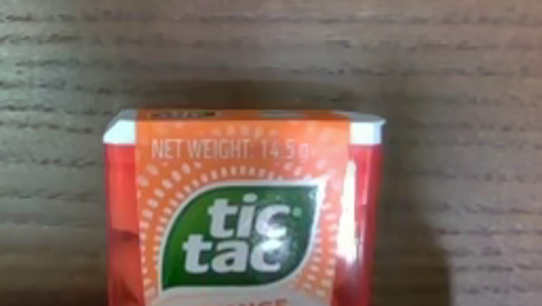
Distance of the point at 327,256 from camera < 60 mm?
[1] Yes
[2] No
2
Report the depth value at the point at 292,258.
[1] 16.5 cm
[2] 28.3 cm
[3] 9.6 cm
3
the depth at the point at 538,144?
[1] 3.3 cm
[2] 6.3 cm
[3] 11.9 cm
3
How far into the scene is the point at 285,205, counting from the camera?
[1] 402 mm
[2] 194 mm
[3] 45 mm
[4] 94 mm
4
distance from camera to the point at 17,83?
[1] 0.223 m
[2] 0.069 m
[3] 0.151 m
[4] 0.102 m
4
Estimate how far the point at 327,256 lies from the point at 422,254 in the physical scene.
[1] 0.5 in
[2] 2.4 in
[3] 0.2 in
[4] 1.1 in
4
